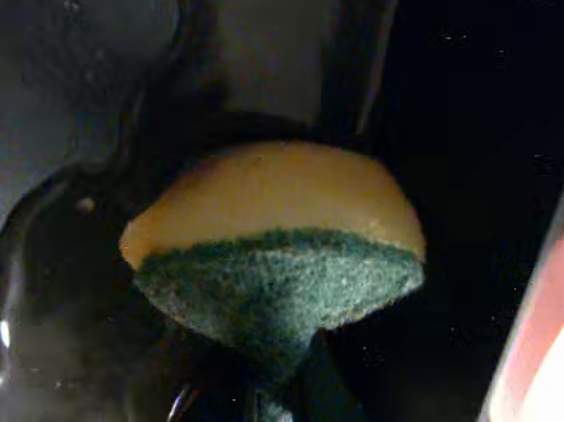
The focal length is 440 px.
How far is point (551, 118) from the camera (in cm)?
6.1
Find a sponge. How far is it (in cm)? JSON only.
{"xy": [271, 229], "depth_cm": 7.0}
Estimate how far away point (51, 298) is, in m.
0.084
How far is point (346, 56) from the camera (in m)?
0.085
